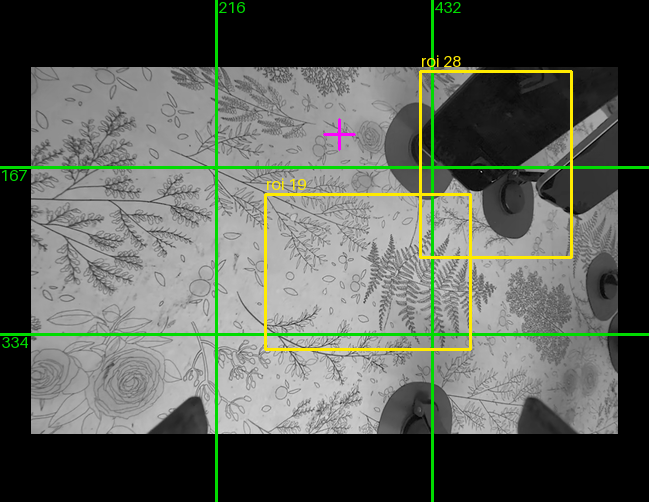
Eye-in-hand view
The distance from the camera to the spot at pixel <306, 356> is 0.259m.
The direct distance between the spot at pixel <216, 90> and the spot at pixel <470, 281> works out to 0.278m.
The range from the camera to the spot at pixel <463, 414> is 0.312m.
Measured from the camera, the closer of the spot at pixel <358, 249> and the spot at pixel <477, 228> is the spot at pixel <358, 249>.
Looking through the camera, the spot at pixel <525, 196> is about 0.343m away.
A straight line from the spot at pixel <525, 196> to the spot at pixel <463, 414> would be 0.233m long.
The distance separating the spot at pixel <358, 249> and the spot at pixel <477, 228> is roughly 0.141m.
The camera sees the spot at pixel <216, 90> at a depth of 0.237m.
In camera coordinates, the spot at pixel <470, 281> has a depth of 0.316m.
